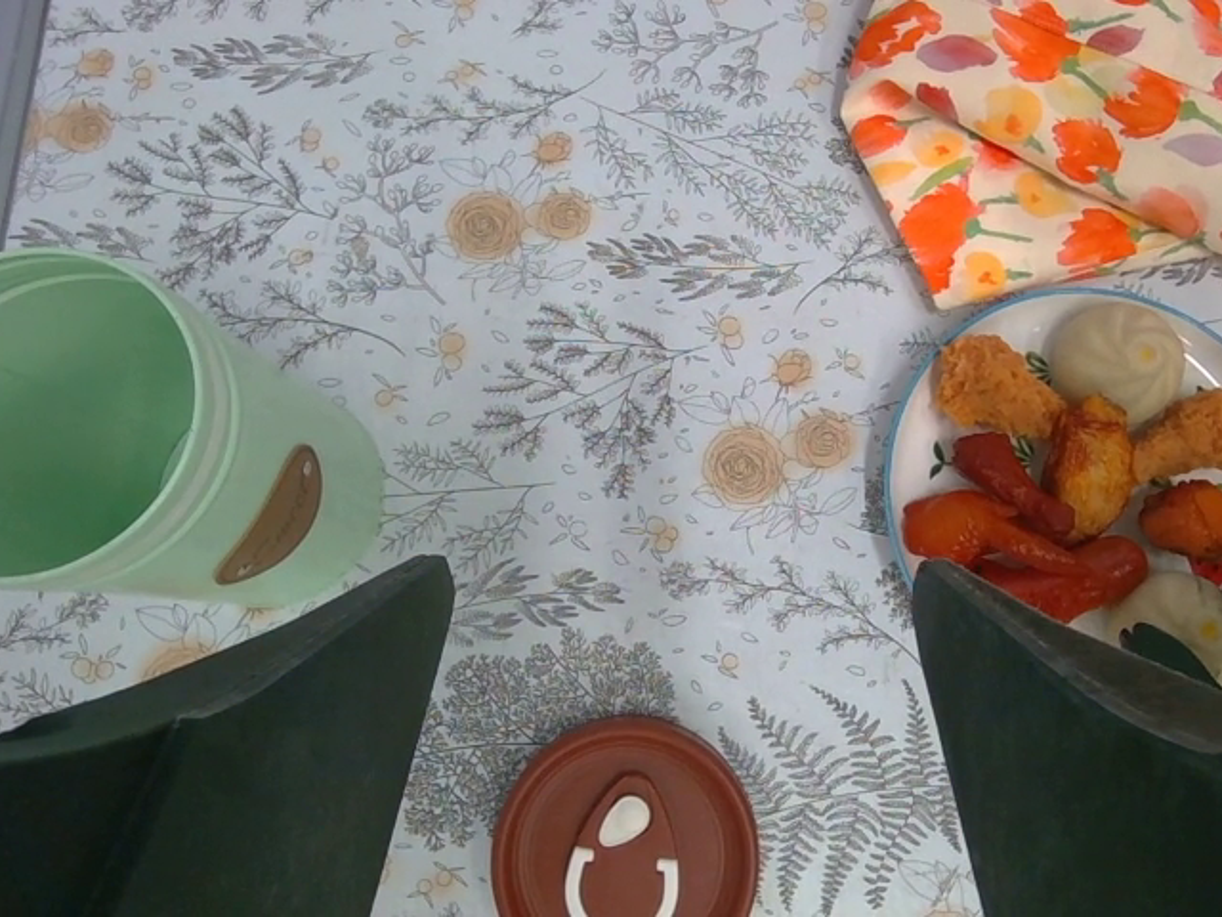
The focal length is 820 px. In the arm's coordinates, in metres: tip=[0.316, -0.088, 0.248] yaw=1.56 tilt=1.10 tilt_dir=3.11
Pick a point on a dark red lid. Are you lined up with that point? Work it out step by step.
Dark red lid: at (627, 831)
Where the gripper would land if it went straight down: (675, 625)
Error right in the image ≈ -0.020 m
Error up in the image ≈ -0.087 m
Image right, in the arm's axes = (cos(yaw), sin(yaw)) = (cos(1.56), sin(1.56)) = (0.011, 1.000)
Image up, in the arm's axes = (-sin(yaw), cos(yaw)) = (-1.000, 0.011)
Move = error right * image right + error up * image up = -0.020 * (0.011, 1.000) + (-0.087) * (-1.000, 0.011) = (0.087, -0.021) m
New position = tip + move = (0.316, -0.088) + (0.087, -0.021) = (0.403, -0.109) m
Distance to move = sqrt(0.087^2 + (-0.021)^2) = 0.089 m
Lined up (within 0.02 m)? 0.089 >= 0.02, so no
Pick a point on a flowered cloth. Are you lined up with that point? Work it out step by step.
Flowered cloth: at (1093, 134)
Where the gripper would land if it went straight down: (675, 625)
Error right in the image ≈ 0.205 m
Error up in the image ≈ 0.236 m
Image right, in the arm's axes = (cos(yaw), sin(yaw)) = (cos(1.56), sin(1.56)) = (0.011, 1.000)
Image up, in the arm's axes = (-sin(yaw), cos(yaw)) = (-1.000, 0.011)
Move = error right * image right + error up * image up = 0.205 * (0.011, 1.000) + 0.236 * (-1.000, 0.011) = (-0.234, 0.208) m
New position = tip + move = (0.316, -0.088) + (-0.234, 0.208) = (0.082, 0.120) m
Distance to move = sqrt((-0.234)^2 + 0.208^2) = 0.313 m
Lined up (within 0.02 m)? 0.313 >= 0.02, so no
